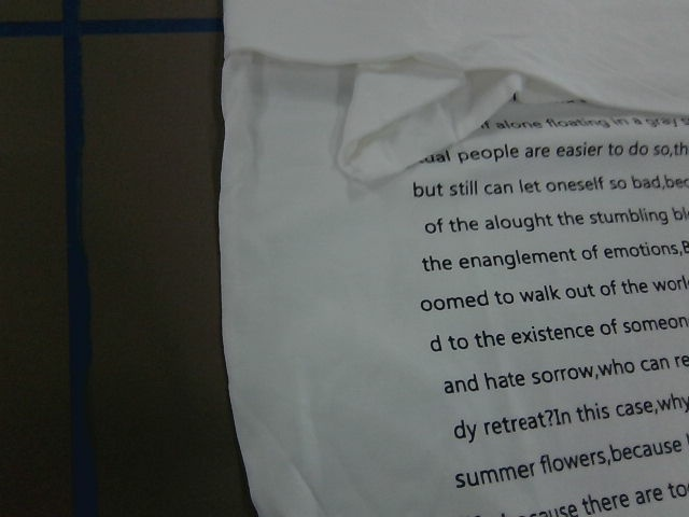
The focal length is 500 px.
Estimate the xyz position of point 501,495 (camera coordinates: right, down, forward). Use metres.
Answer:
(0.077, 0.116, 0.247)

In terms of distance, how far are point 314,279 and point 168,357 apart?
0.082 m

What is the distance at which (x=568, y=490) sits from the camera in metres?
0.254

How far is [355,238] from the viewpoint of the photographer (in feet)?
0.892

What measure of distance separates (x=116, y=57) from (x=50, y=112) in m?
0.049

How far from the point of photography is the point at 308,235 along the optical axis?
26.8cm

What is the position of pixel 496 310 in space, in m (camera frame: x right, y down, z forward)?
(0.083, 0.027, 0.274)

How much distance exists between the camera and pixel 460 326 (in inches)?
10.57

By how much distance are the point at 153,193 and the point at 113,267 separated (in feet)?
0.146

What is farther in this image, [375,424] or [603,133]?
[603,133]

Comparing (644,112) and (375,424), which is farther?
(644,112)

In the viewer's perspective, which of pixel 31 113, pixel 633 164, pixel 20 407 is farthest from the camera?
pixel 633 164

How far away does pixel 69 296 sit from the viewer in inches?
9.73

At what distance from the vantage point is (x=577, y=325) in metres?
0.279

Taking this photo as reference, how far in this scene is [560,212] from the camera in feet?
0.983

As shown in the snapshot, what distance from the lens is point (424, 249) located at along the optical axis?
0.909 ft

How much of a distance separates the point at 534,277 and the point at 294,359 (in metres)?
0.142

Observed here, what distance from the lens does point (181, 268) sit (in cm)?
26.0

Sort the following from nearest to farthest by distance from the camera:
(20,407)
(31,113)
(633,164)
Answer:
1. (20,407)
2. (31,113)
3. (633,164)

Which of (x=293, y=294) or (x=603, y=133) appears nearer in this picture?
(x=293, y=294)

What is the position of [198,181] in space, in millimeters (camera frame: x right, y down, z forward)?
(-80, -44, 274)

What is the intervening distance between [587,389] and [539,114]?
170 mm

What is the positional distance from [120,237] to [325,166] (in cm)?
11.5
